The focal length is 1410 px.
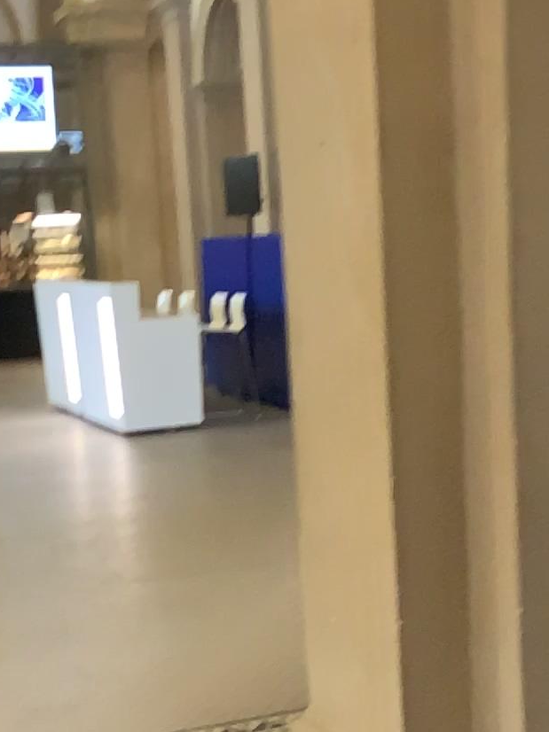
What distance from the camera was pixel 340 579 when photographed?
3062 mm

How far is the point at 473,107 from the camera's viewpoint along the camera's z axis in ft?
8.72

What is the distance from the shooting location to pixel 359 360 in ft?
9.60

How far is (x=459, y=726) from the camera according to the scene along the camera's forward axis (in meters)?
2.86

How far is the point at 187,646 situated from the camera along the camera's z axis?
4.84 metres
